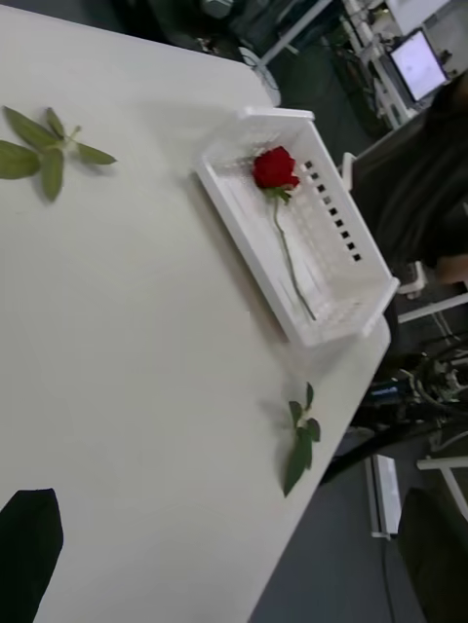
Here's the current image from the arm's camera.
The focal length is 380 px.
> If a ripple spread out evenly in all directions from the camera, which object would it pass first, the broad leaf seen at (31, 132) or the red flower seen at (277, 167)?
the broad leaf
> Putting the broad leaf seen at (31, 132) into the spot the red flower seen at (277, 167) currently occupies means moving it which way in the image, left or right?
right
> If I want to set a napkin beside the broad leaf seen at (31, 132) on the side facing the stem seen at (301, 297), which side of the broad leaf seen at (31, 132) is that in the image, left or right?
right
